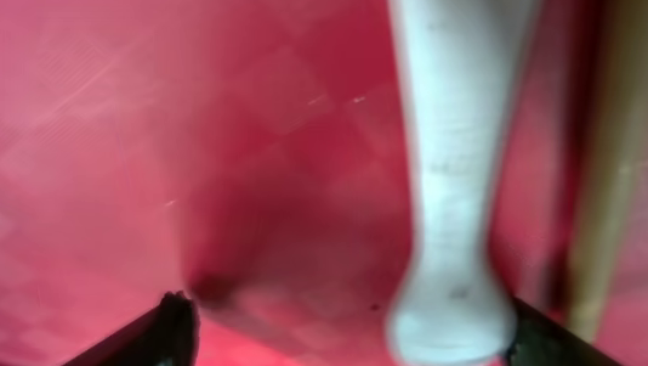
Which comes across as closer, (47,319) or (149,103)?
(149,103)

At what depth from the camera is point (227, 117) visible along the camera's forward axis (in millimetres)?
66

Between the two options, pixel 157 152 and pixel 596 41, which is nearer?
pixel 596 41

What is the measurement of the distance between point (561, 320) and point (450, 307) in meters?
0.035

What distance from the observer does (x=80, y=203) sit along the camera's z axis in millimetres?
83

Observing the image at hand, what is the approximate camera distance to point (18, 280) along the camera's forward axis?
0.333ft

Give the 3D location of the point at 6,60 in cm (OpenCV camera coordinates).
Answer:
(-4.9, -1.9, 6.3)

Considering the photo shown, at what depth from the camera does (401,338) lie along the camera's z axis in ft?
0.297

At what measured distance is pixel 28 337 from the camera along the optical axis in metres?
0.120

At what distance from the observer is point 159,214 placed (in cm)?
8.3

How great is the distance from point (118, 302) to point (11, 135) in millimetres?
51

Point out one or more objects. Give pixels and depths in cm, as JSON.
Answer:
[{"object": "white plastic fork", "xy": [455, 189], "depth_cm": 6.6}, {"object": "thin wooden chopsticks", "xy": [620, 140], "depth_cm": 6.1}]

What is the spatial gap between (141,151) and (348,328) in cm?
6.7

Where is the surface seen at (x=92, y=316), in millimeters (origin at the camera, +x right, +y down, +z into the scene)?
(-62, 36, 110)

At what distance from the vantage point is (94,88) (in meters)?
0.065

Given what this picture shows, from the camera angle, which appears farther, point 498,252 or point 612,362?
point 498,252

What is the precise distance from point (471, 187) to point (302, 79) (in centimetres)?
3.4

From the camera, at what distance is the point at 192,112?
6.6 centimetres
